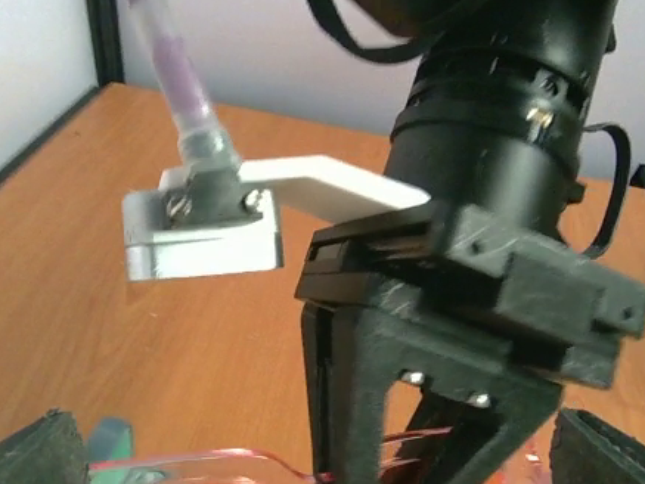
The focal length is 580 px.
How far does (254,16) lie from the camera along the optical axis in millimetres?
730

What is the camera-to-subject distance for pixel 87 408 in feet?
1.351

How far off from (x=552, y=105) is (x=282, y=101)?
659 mm

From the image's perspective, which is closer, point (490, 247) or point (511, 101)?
point (490, 247)

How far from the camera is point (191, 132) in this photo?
13.7 centimetres

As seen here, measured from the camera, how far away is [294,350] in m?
0.473

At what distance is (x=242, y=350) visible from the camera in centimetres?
46.7

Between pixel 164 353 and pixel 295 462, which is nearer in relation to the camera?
pixel 295 462

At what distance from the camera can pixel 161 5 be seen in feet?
0.453

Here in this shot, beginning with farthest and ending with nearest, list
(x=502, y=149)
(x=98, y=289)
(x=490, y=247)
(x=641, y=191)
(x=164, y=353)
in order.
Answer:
1. (x=641, y=191)
2. (x=98, y=289)
3. (x=164, y=353)
4. (x=502, y=149)
5. (x=490, y=247)

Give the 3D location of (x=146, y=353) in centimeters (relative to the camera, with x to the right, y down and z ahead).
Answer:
(-13.9, 8.8, 45.3)

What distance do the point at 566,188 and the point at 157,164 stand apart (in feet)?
1.773

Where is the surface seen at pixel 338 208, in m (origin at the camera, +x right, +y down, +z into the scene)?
(0.005, -0.010, 0.167)

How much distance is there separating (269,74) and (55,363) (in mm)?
484

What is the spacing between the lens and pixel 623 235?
643 millimetres

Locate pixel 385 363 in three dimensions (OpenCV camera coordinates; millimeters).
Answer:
(16, 31, 149)

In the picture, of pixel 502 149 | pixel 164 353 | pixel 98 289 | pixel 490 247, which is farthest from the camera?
pixel 98 289

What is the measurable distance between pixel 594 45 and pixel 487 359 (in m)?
0.100

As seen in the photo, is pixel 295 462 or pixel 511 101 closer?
pixel 511 101

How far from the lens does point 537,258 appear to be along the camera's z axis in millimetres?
134

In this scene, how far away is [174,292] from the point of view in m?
0.505

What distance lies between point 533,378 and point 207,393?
1.044ft
